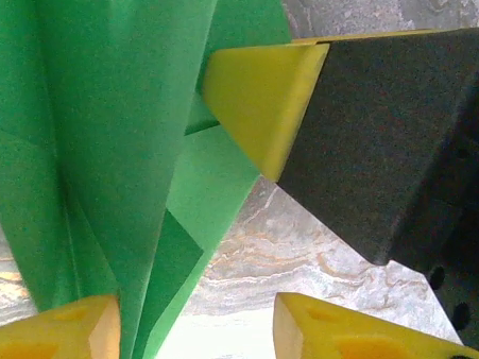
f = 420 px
Distance, please: fingertips to the pointed green paper plane. [millimetres]
35 mm
